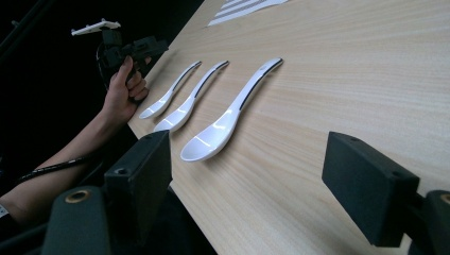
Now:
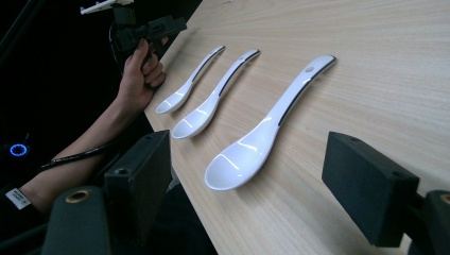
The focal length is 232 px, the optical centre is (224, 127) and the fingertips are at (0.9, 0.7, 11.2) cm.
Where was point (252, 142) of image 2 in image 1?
[220, 125]
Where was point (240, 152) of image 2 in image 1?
[211, 132]
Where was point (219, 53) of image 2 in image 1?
[196, 67]
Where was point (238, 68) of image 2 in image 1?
[210, 75]
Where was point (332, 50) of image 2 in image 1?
[281, 54]
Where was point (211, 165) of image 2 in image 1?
[187, 145]
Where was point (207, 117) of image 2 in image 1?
[185, 114]
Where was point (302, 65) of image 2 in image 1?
[258, 67]
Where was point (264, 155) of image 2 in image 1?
[229, 132]
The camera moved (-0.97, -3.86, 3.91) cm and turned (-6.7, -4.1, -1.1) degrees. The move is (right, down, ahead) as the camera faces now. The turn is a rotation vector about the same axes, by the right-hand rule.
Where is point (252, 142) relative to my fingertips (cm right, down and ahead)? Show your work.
Same point in image 1: (220, 125)
Lens distortion: small
Without the rotation = (220, 125) rotated by (6.7, 4.1, 1.1) degrees = (237, 98)
Shift in y = 98 - 142 = -44 px
Pixels from centre = 98 - 127 = -29 px
Depth = (focal length · move down - pixels from centre · move ahead) / shift = (232 · (-3.86) - (-29) · 3.91) / (-44) = (-895.52 - (-113.39)) / (-44) = -782.13 / (-44) = 17.8 cm
Right of the camera = (x - centre x) · depth / focal length = (252 - 224) · 17.8 / 232 = 2.1 cm
Down from the camera = (y - centre y) · depth / focal length = (142 - 127) · 17.8 / 232 = 1.2 cm
From the fingertips = (right, down, depth) - fingertips = (2.1, 1.2, 17.8) - (0.9, 0.7, 11.2) = (1.2, 0.5, 6.6) cm
Would the fingertips close on that exact spot? no
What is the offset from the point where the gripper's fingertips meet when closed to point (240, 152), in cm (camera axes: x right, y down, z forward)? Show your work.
Same point in image 1: (211, 132)
Lens distortion: small
Without the rotation = (211, 132) rotated by (6.7, 4.1, 1.1) degrees = (228, 105)
Shift in y = 105 - 152 = -47 px
Pixels from centre = 105 - 127 = -22 px
Depth = (focal length · move down - pixels from centre · move ahead) / shift = (232 · (-3.86) - (-22) · 3.91) / (-47) = (-895.52 - (-86.02)) / (-47) = -809.5 / (-47) = 17.2 cm
Right of the camera = (x - centre x) · depth / focal length = (240 - 224) · 17.2 / 232 = 1.2 cm
Down from the camera = (y - centre y) · depth / focal length = (152 - 127) · 17.2 / 232 = 1.9 cm
From the fingertips = (right, down, depth) - fingertips = (1.2, 1.9, 17.2) - (0.9, 0.7, 11.2) = (0.3, 1.2, 6.0) cm
Would the fingertips close on that exact spot? no
